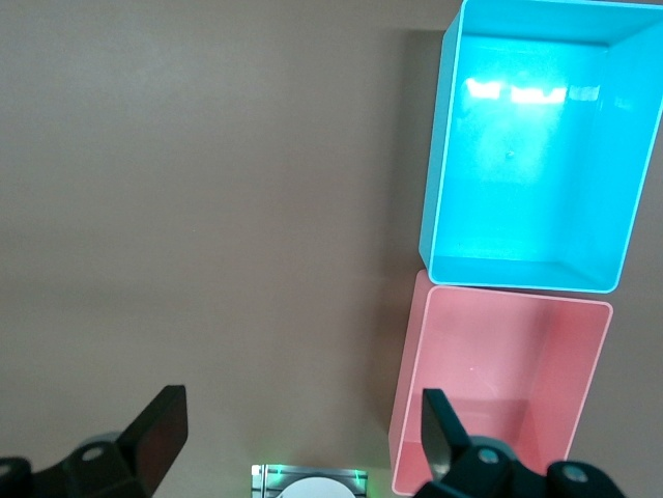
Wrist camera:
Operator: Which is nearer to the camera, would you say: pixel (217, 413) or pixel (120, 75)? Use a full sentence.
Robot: In this photo, of pixel (217, 413) and pixel (120, 75), the one closer to the camera is pixel (120, 75).
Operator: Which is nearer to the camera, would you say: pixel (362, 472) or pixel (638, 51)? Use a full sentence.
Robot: In this photo, of pixel (362, 472) and pixel (638, 51), the one closer to the camera is pixel (638, 51).
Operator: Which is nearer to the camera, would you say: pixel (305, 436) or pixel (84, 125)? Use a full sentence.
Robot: In this photo, of pixel (305, 436) and pixel (84, 125), the one closer to the camera is pixel (84, 125).
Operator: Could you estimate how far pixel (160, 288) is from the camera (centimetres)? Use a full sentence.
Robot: The range from the camera to pixel (160, 288) is 59.5 centimetres.
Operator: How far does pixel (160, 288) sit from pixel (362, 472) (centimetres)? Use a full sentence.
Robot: The estimated distance from pixel (160, 288) to pixel (362, 472) is 45.5 centimetres.
